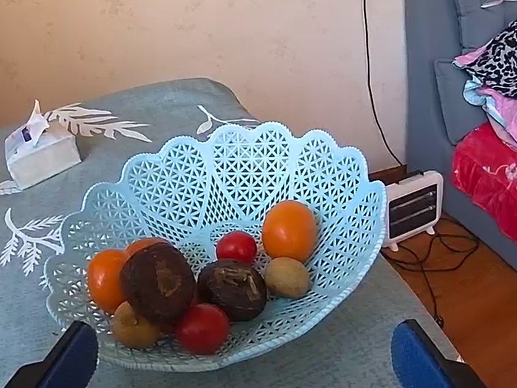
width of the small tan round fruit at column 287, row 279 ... 27 millimeters
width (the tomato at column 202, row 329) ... 25 millimeters
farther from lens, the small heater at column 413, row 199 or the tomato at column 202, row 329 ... the small heater
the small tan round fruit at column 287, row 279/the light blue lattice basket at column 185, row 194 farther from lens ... the light blue lattice basket
